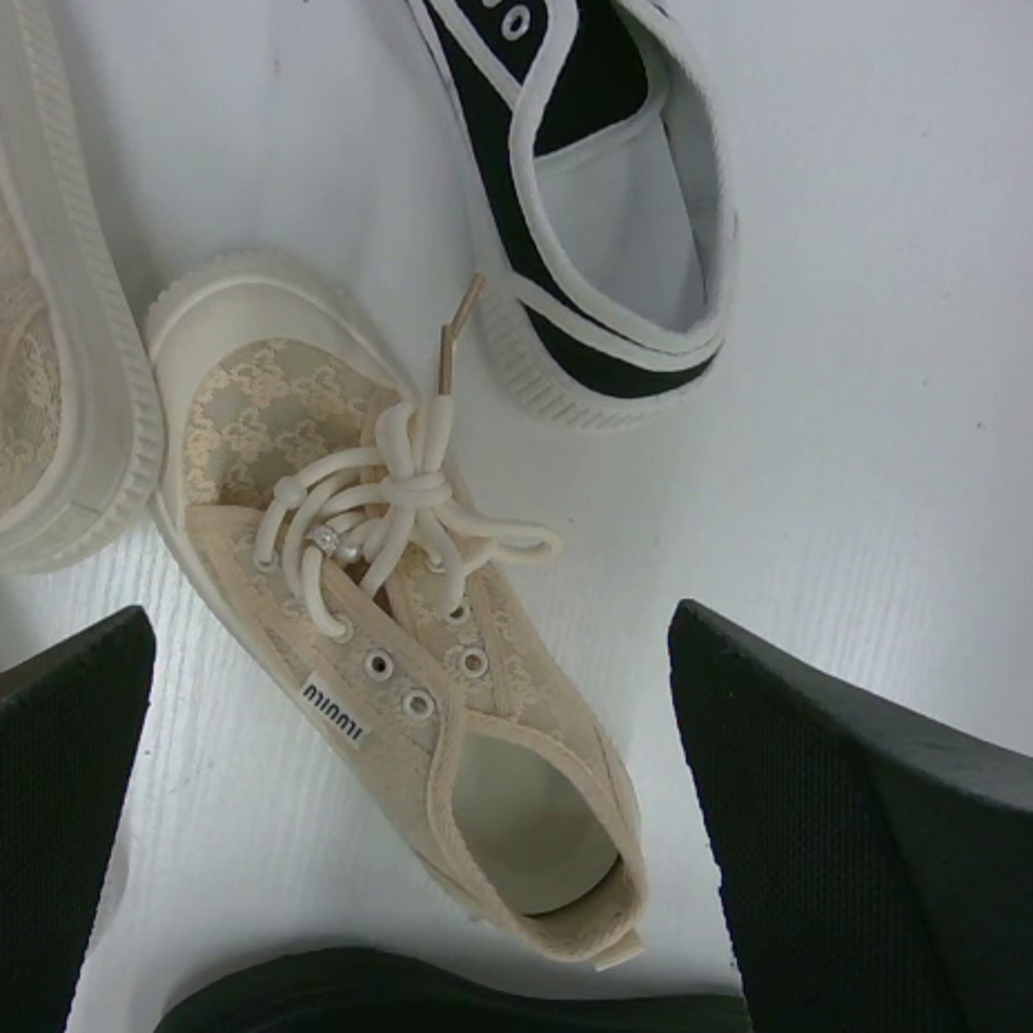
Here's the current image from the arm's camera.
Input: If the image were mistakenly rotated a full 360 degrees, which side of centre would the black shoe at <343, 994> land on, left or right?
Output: Left
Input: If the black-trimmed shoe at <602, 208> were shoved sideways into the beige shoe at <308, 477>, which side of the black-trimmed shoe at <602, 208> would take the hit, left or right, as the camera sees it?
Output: Left
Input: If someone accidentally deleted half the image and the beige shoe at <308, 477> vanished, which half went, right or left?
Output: Left
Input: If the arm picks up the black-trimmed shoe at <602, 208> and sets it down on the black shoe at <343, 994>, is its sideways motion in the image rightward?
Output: No
